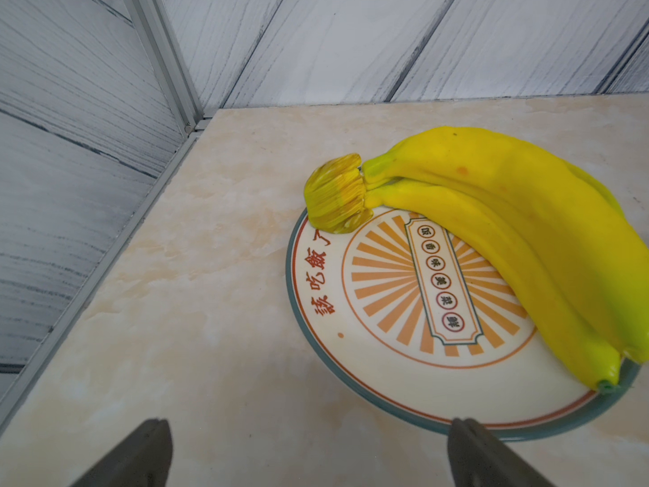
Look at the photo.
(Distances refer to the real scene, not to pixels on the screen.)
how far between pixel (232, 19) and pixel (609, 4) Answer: Approximately 38.6 centimetres.
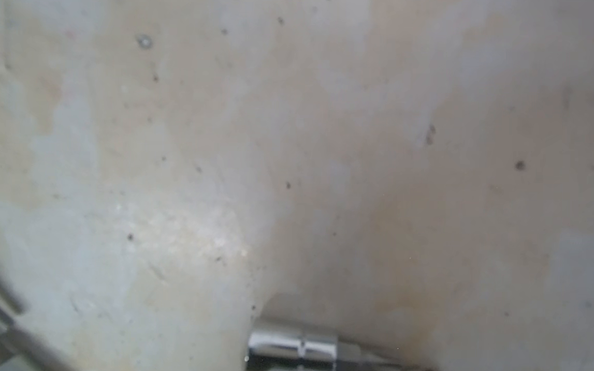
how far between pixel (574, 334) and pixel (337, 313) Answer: Approximately 5.8 centimetres.
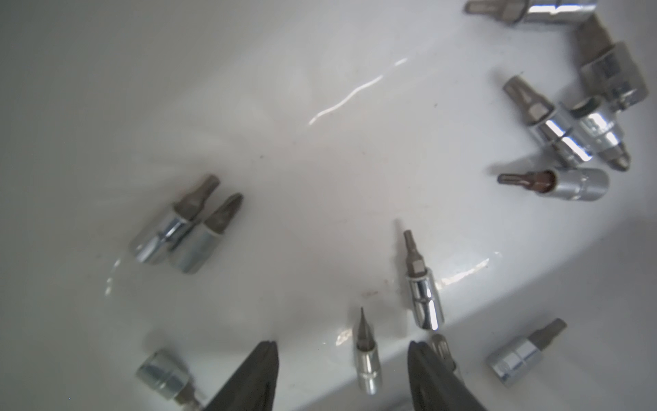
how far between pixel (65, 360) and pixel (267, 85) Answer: Approximately 13.0 centimetres.
